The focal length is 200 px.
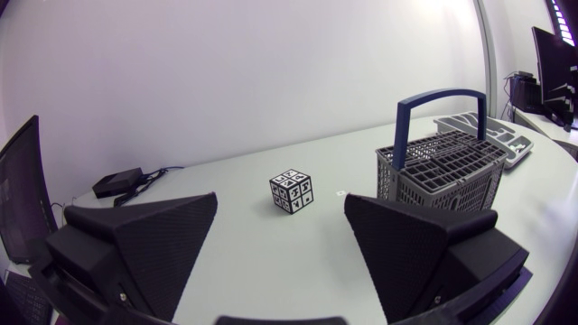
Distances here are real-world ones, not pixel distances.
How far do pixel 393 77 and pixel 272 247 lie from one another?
81.0 cm

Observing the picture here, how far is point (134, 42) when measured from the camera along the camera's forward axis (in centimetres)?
58.2

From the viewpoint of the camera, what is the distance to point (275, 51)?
67.4 cm

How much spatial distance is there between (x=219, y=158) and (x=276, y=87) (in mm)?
352

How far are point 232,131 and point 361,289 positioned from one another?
0.666m

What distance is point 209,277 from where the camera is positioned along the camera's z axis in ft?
0.856

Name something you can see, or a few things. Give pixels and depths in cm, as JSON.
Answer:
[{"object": "basket", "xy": [443, 176], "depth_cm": 19.1}, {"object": "cube", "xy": [293, 191], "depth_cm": 37.9}]

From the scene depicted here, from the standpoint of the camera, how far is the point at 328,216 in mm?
361

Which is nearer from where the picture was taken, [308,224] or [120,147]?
[308,224]

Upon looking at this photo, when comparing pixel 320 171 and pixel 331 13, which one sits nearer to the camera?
pixel 320 171

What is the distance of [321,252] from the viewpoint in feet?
0.930

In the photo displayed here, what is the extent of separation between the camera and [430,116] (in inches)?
30.66

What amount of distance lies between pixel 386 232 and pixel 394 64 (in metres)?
0.888

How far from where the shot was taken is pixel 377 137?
0.675 metres

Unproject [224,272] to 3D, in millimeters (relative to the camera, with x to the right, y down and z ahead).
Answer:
(-88, 197, 271)

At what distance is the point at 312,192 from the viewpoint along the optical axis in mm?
448

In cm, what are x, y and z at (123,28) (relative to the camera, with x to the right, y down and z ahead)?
(-64.9, -49.1, 54.8)

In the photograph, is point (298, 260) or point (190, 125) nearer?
point (298, 260)
